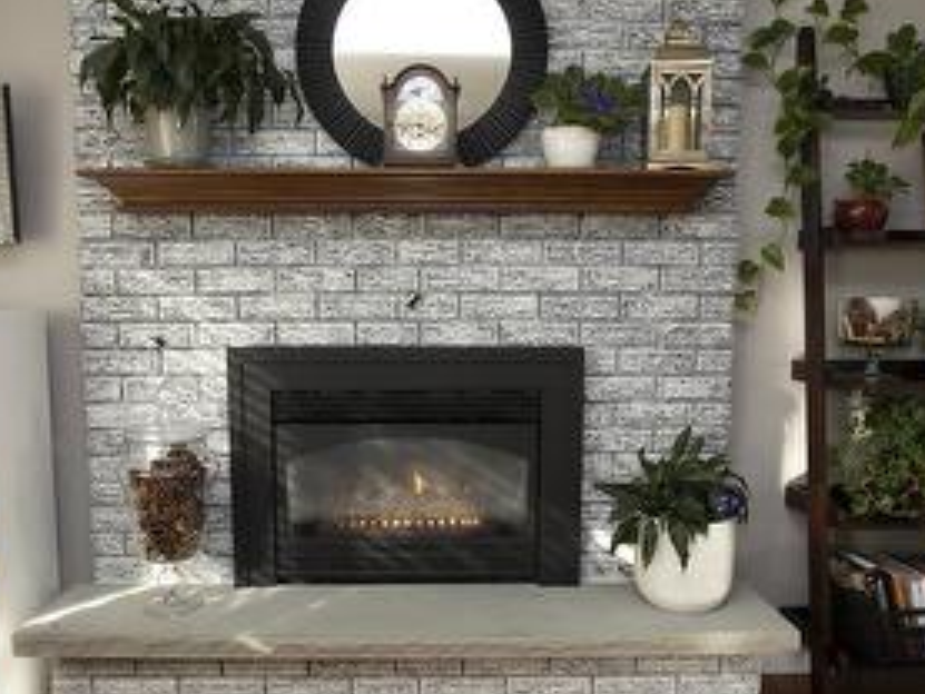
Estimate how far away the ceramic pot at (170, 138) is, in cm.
196.2
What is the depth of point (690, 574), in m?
2.014
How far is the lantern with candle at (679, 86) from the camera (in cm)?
199.5
